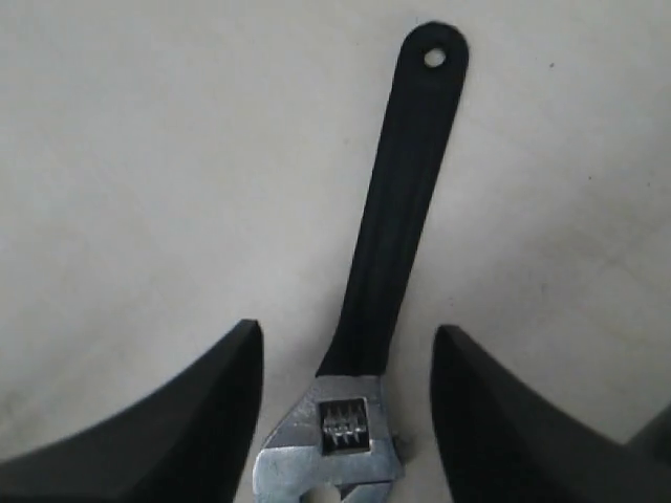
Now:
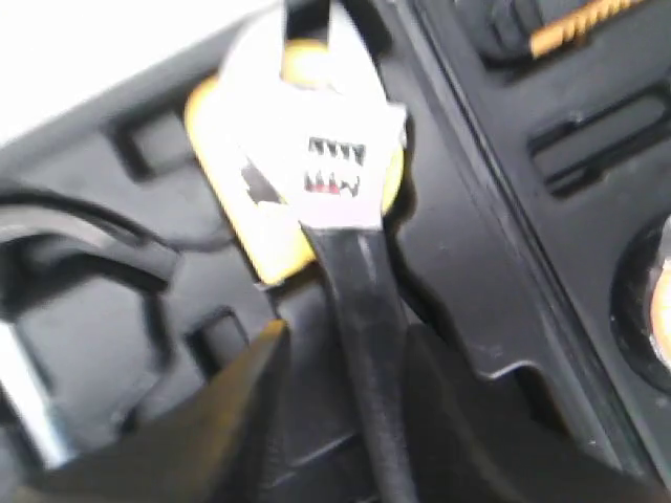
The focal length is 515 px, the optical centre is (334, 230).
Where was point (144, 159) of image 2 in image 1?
out of view
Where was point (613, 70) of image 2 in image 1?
out of view
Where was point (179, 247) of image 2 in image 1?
out of view
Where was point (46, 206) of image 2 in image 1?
out of view
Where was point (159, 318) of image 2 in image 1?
out of view
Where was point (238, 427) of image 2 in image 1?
on the gripper
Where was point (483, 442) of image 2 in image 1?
on the gripper
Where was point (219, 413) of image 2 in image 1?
on the gripper
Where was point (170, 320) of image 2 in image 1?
out of view
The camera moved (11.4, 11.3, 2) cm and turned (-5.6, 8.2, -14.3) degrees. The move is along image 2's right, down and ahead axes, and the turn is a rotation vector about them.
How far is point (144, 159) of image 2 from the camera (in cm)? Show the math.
Same point in image 1: out of view, so can't triangulate
Depth by eye ≈ 15.4 cm
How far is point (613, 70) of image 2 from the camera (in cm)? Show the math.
Same point in image 1: out of view, so can't triangulate
Depth by eye ≈ 15.8 cm
